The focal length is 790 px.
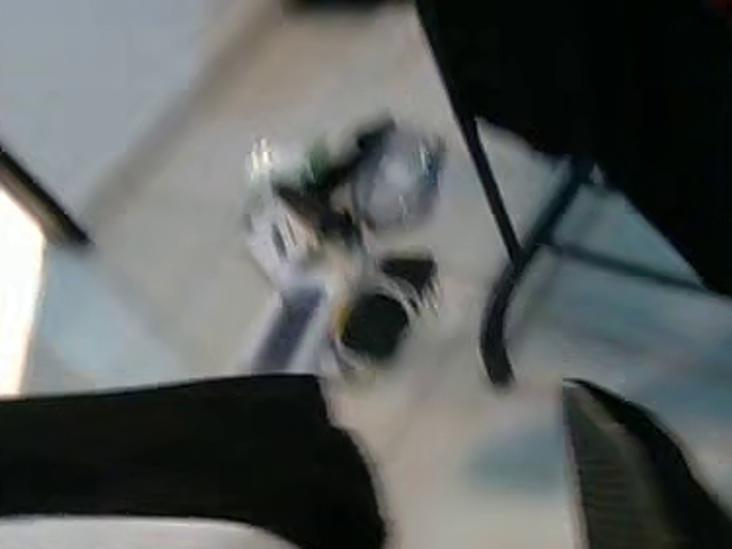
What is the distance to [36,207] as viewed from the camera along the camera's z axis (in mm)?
1404

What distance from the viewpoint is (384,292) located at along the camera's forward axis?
1108 mm

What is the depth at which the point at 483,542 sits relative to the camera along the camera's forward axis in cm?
86.6

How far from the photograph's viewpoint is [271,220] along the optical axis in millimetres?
1342

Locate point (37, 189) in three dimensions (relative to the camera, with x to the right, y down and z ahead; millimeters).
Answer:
(-573, -147, 1383)

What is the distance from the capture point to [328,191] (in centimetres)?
133.5

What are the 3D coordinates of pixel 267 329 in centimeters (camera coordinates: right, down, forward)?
(-14.3, 8.1, 114.3)

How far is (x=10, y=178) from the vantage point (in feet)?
4.457

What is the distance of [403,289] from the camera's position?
1.106 meters

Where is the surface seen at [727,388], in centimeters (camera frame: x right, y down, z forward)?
(40.7, 12.9, 87.7)

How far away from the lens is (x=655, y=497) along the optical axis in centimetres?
8.0

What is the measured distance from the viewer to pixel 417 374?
3.447 ft

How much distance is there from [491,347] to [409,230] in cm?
33.6

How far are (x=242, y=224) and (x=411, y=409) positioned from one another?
52.3 centimetres
